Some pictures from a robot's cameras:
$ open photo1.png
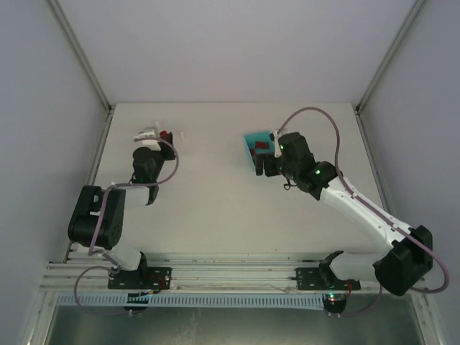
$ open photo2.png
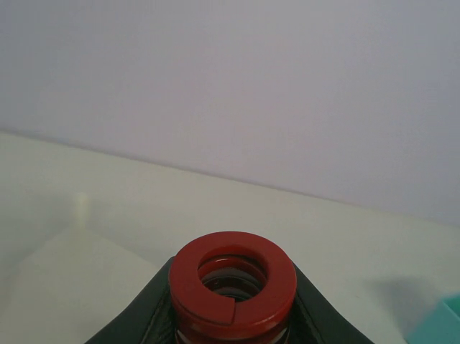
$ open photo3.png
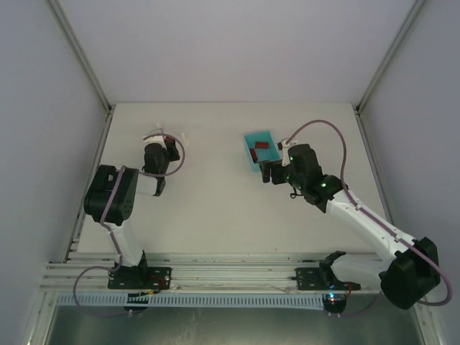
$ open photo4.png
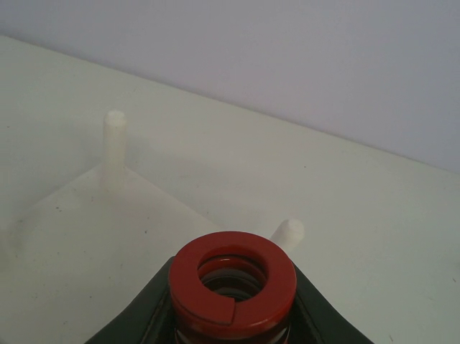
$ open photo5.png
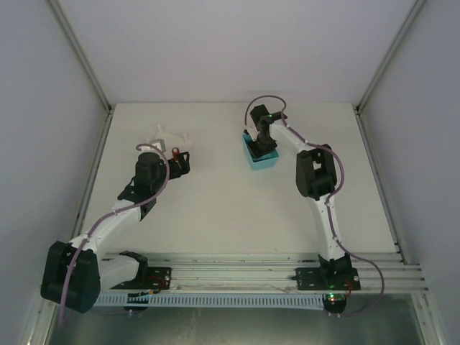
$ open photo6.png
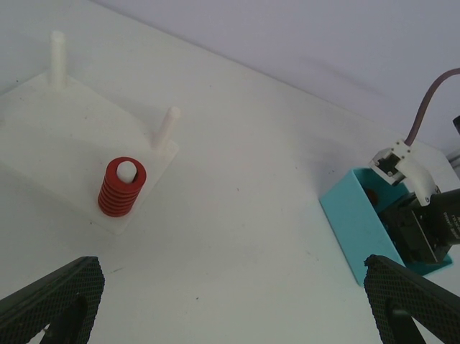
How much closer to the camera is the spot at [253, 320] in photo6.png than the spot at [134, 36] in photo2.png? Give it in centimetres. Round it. 8
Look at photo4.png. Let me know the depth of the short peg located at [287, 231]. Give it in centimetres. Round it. 22
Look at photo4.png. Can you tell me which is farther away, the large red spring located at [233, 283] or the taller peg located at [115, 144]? taller peg
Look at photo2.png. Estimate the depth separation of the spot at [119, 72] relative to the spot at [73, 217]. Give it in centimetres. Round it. 6
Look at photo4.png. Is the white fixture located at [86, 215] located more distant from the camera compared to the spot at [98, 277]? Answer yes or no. yes
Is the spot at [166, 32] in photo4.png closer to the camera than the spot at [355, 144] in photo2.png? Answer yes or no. yes
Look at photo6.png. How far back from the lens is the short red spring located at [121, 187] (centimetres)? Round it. 21
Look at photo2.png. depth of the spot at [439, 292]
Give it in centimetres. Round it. 40
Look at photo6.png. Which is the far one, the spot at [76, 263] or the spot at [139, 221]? spot at [139, 221]
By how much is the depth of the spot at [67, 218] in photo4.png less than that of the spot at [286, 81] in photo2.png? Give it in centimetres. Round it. 22
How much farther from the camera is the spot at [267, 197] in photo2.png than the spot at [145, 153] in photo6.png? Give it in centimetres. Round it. 16
